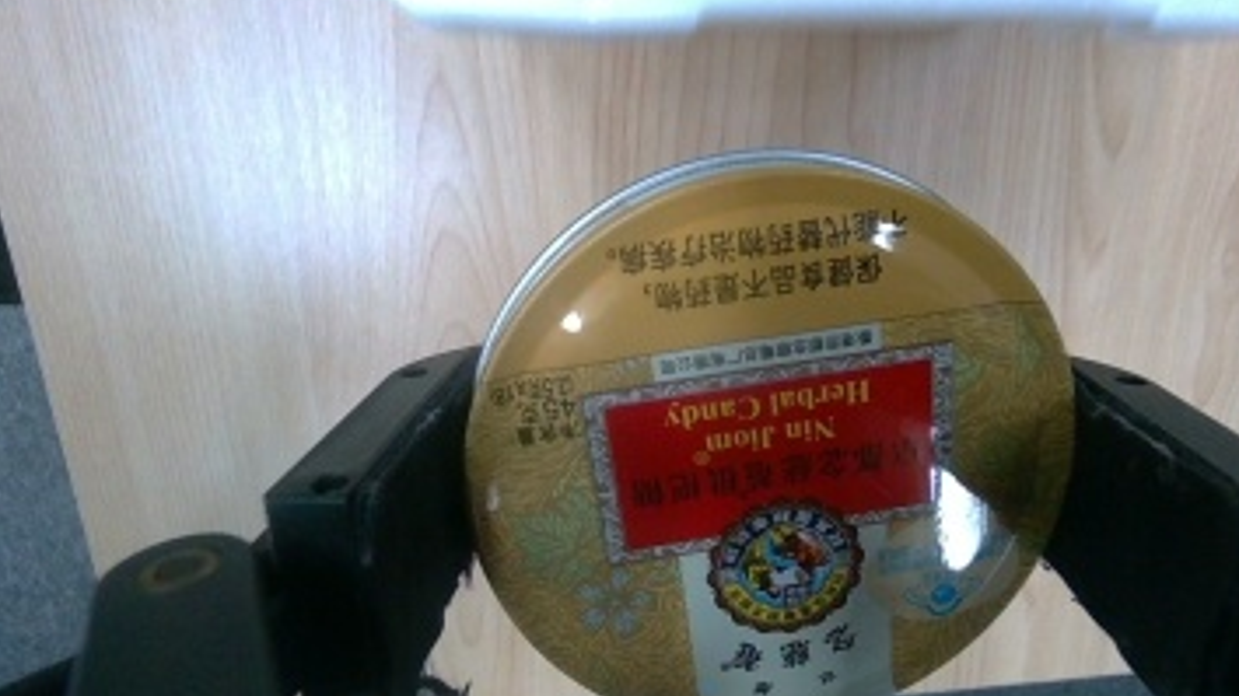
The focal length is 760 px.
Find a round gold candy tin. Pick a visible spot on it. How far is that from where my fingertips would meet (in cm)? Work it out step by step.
Where the fingertips would meet: pixel (741, 407), depth ≈ 11.2 cm
Round gold candy tin: pixel (771, 431), depth ≈ 7.8 cm
Ahead = object depth − fingertip depth = 7.8 − 11.2 = -3.4 cm
Right of the fingertips ≈ 0.0 cm
Down from the fingertips ≈ 0.1 cm
Straight-line distance = √(ahead² + right² + down²) = √((-3.4)² + 0.0² + 0.1²) = 3.4 cm
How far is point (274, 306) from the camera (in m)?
0.238
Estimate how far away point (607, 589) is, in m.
0.083
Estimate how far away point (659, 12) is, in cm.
22.6
